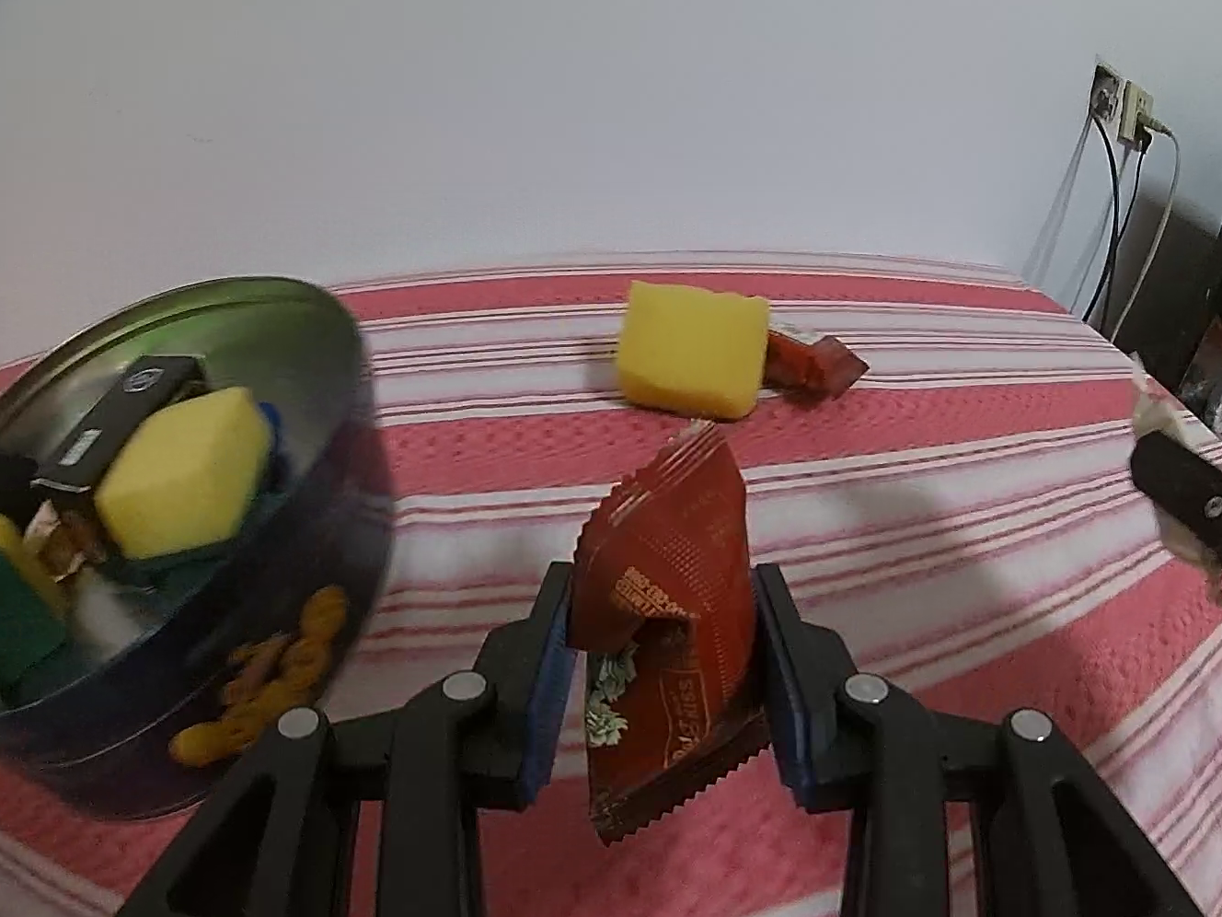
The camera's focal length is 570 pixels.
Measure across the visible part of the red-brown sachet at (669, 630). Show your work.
Actual size ≈ 3.3 cm
Edge pixels: (568, 640), (754, 622)
Apparent size = √((754 - 568)² + (640 - 622)²) = 187 px
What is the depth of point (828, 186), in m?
0.432
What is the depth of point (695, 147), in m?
0.381
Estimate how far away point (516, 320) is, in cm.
31.9
